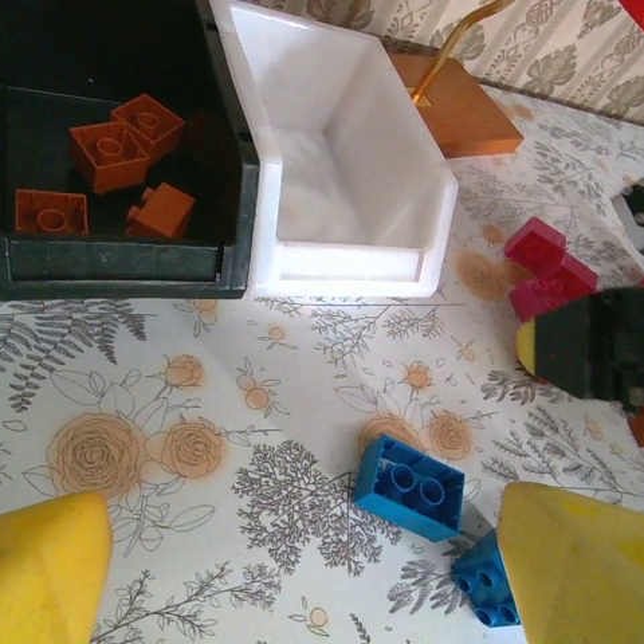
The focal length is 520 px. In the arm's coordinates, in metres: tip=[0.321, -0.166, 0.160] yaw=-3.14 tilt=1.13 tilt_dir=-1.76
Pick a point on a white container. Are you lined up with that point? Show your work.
White container: at (357, 197)
Going straight down, the gripper lands at: (166, 619)
Offset right in the picture ≈ 0.093 m
Offset up in the picture ≈ 0.262 m
Picture right, in the arm's axes = (cos(yaw), sin(yaw)) = (cos(-3.14), sin(-3.14)) = (-1.000, -0.002)
Picture up, in the arm's axes = (-sin(yaw), cos(yaw)) = (0.002, -1.000)
Move = offset right * picture right + offset up * picture up = 0.093 * (-1.000, -0.002) + 0.262 * (0.002, -1.000) = (-0.092, -0.262) m
Target = tip + move = (0.321, -0.166) + (-0.092, -0.262) = (0.229, -0.428) m
Length of the move = sqrt((-0.092)^2 + (-0.262)^2) = 0.278 m
Lined up (within 0.02 m)? 0.278 >= 0.02, so no
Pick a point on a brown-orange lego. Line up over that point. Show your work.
Brown-orange lego: at (163, 215)
Going straight down, the gripper lands at: (166, 619)
Offset right in the picture ≈ -0.033 m
Offset up in the picture ≈ 0.172 m
Picture right, in the arm's axes = (cos(yaw), sin(yaw)) = (cos(-3.14), sin(-3.14)) = (-1.000, -0.002)
Picture up, in the arm's axes = (-sin(yaw), cos(yaw)) = (0.002, -1.000)
Move = offset right * picture right + offset up * picture up = -0.033 * (-1.000, -0.002) + 0.172 * (0.002, -1.000) = (0.033, -0.172) m
Target = tip + move = (0.321, -0.166) + (0.033, -0.172) = (0.354, -0.338) m
Length of the move = sqrt(0.033^2 + (-0.172)^2) = 0.175 m
Already lined up (within 0.02 m)? 0.175 >= 0.02, so no
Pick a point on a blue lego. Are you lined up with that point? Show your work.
Blue lego: at (404, 486)
Going straight down, the gripper lands at: (166, 619)
Offset right in the picture ≈ 0.103 m
Offset up in the picture ≈ 0.059 m
Picture right, in the arm's axes = (cos(yaw), sin(yaw)) = (cos(-3.14), sin(-3.14)) = (-1.000, -0.002)
Picture up, in the arm's axes = (-sin(yaw), cos(yaw)) = (0.002, -1.000)
Move = offset right * picture right + offset up * picture up = 0.103 * (-1.000, -0.002) + 0.059 * (0.002, -1.000) = (-0.103, -0.059) m
Target = tip + move = (0.321, -0.166) + (-0.103, -0.059) = (0.218, -0.225) m
Length of the move = sqrt((-0.103)^2 + (-0.059)^2) = 0.119 m
Lined up (within 0.02 m)? 0.119 >= 0.02, so no
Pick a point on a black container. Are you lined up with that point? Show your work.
Black container: at (50, 63)
Going straight down, the gripper lands at: (166, 619)
Offset right in the picture ≈ -0.115 m
Offset up in the picture ≈ 0.278 m
Picture right, in the arm's axes = (cos(yaw), sin(yaw)) = (cos(-3.14), sin(-3.14)) = (-1.000, -0.002)
Picture up, in the arm's axes = (-sin(yaw), cos(yaw)) = (0.002, -1.000)
Move = offset right * picture right + offset up * picture up = -0.115 * (-1.000, -0.002) + 0.278 * (0.002, -1.000) = (0.116, -0.278) m
Target = tip + move = (0.321, -0.166) + (0.116, -0.278) = (0.437, -0.444) m
Length of the move = sqrt(0.116^2 + (-0.278)^2) = 0.301 m
Lined up (within 0.02 m)? 0.301 >= 0.02, so no
